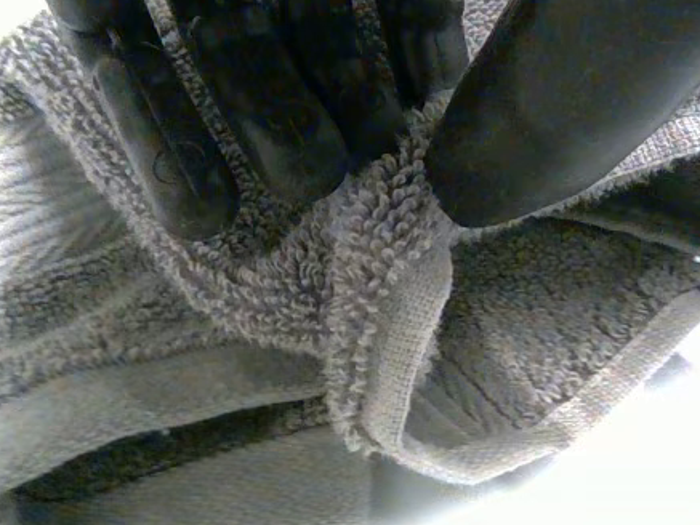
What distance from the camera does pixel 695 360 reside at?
282 mm

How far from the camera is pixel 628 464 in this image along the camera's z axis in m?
0.248

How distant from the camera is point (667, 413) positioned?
0.264 meters

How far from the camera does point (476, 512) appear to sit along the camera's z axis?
0.773 ft
